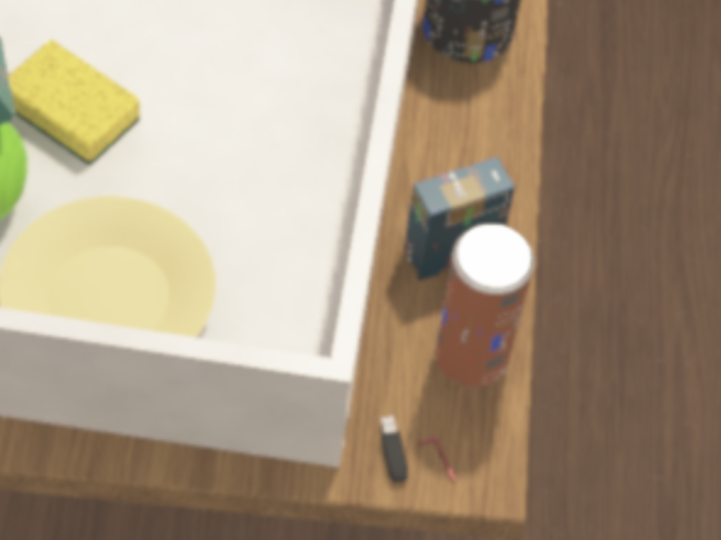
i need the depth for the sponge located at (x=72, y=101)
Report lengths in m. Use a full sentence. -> From the look of it, the sponge located at (x=72, y=101) is 1.47 m from the camera.
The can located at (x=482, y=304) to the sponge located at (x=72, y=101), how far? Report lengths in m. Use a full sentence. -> The distance of the can located at (x=482, y=304) from the sponge located at (x=72, y=101) is about 0.37 m.
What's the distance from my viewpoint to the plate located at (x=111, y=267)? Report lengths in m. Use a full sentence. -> Seen from the camera, the plate located at (x=111, y=267) lies at a depth of 1.42 m.
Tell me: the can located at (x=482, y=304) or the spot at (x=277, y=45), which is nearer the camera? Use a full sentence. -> Depth-wise, of the can located at (x=482, y=304) and the spot at (x=277, y=45), the nearer is the can located at (x=482, y=304).
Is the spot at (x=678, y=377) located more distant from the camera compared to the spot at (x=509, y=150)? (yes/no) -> Yes
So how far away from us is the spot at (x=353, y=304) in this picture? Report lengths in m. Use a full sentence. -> The camera sees the spot at (x=353, y=304) at a depth of 1.29 m.
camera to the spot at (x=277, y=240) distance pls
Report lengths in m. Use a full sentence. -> In camera coordinates, the spot at (x=277, y=240) has a depth of 1.45 m.
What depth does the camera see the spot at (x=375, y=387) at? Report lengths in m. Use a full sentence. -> Looking through the camera, the spot at (x=375, y=387) is about 1.39 m away.
